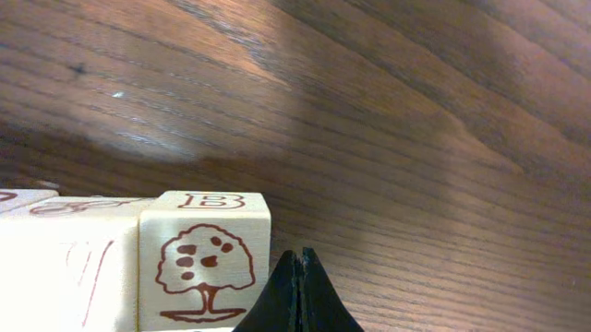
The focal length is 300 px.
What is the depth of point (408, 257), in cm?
11.5
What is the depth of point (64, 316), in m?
0.068
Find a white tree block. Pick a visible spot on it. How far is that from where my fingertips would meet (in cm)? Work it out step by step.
Where the fingertips would meet: at (292, 274), depth ~ 9.5 cm
White tree block: at (204, 229), depth ~ 7.3 cm
Ahead = object depth - fingertip depth = 7.3 - 9.5 = -2.2 cm
Right of the fingertips ~ -2.1 cm
Down from the fingertips ~ -1.9 cm
Distance = sqrt(ahead**2 + right**2 + down**2) = sqrt((-2.2)**2 + (-2.1)**2 + (-1.9)**2) = 3.6 cm
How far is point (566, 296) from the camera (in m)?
0.132
